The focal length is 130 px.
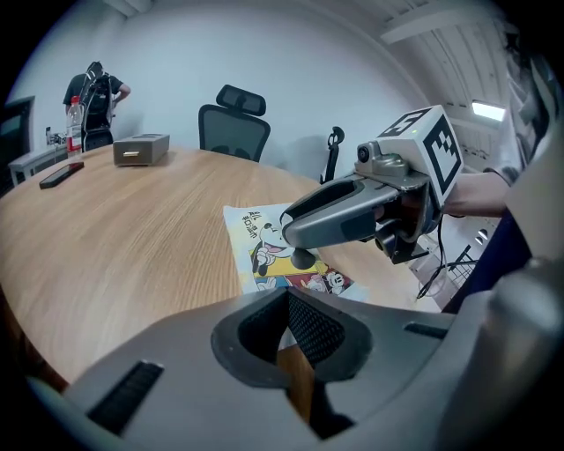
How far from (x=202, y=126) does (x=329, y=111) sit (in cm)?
127.7

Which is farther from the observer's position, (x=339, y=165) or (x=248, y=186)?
(x=339, y=165)

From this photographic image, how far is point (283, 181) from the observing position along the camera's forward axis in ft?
1.60

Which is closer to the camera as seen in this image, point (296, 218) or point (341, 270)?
point (296, 218)

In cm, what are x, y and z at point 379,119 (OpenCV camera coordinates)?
(123.8, -136.2, 124.1)

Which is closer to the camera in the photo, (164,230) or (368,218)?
(368,218)

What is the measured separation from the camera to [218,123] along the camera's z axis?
0.71 metres

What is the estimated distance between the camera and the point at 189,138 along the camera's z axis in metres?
1.06

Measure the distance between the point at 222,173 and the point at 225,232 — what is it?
261mm

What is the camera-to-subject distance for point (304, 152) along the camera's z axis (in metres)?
1.40

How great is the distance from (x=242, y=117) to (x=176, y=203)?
3.110 feet

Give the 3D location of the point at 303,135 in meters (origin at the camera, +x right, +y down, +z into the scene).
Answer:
(0.210, -0.961, 1.279)

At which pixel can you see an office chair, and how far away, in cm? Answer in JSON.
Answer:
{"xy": [231, 120], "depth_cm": 74.3}

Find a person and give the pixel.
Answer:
(76, 88)

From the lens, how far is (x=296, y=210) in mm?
157

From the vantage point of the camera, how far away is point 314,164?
4.887 ft

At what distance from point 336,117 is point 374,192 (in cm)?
168.5

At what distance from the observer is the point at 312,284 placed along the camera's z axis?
12.4 centimetres

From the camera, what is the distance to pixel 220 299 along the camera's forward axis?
0.10 meters
